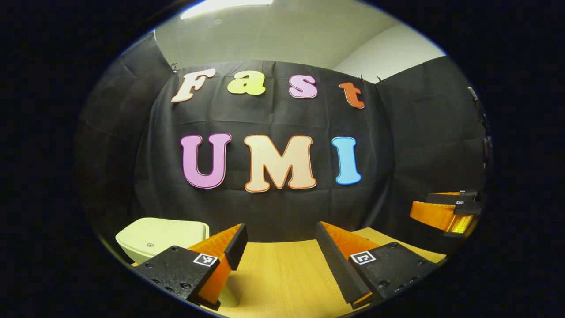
**Estimate depth: the surface at (402,181). Give it in mm.**
546 mm

**Need depth of the surface at (337,90) from the camera. Give it in mm.**
749 mm

**Tell me how far into the scene the surface at (261,58) sits, measured from the camera. Give it in mm.**
1614 mm

**I want to know how far the surface at (350,213) is from the camera. Give it in mm.**
651 mm

**How far away does the surface at (343,219) sit from the point where this was shot? Give it in mm.**
646 mm

